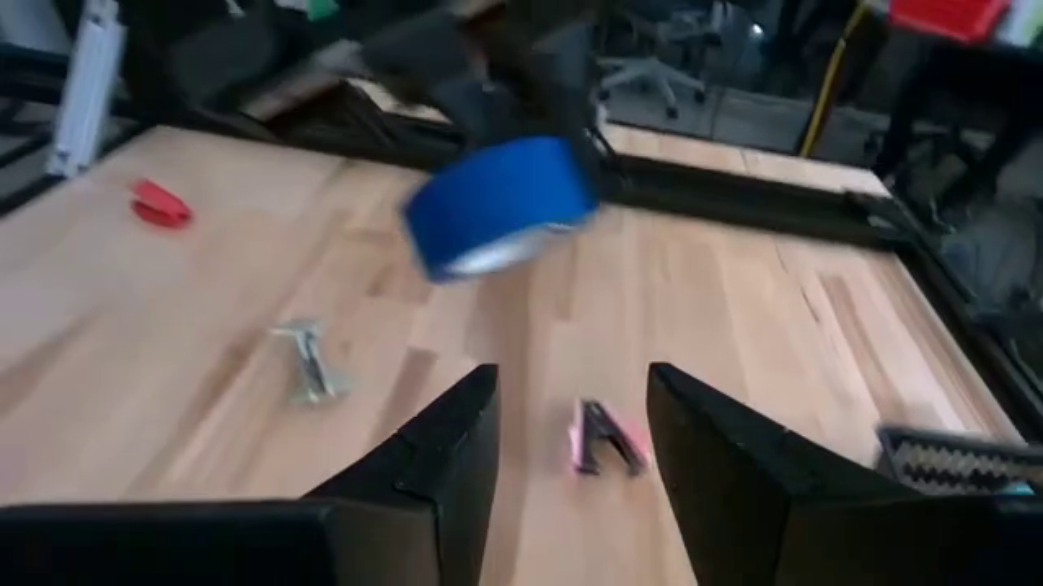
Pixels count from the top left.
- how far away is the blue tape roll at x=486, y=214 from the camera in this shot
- 14 cm
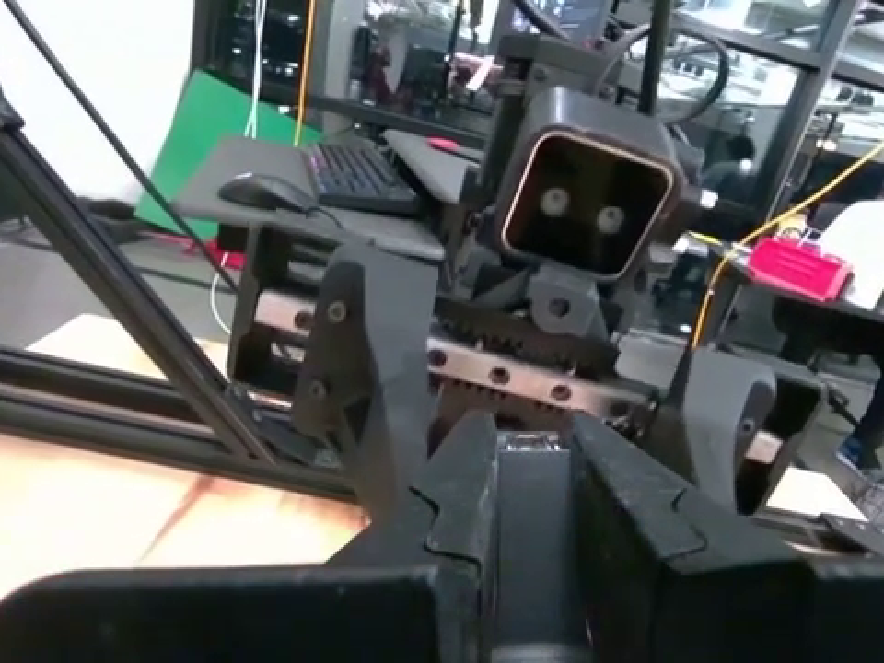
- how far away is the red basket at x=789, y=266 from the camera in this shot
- 195 cm
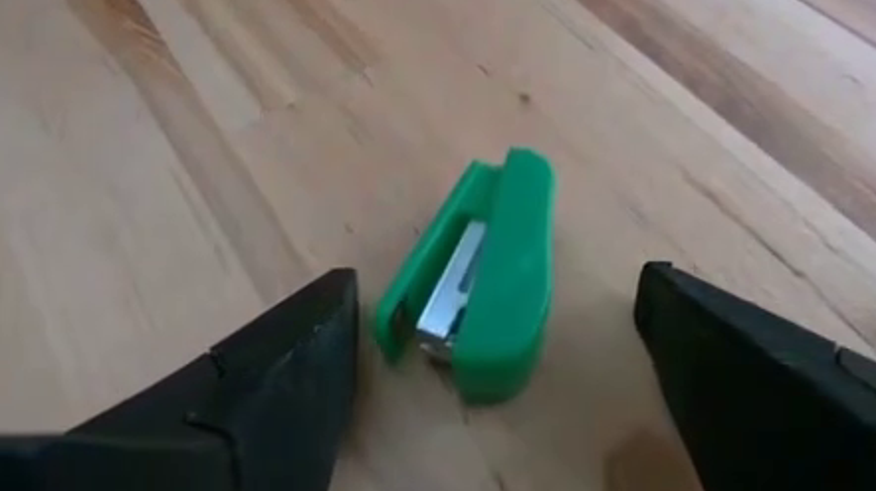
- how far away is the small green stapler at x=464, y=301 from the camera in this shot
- 9 cm
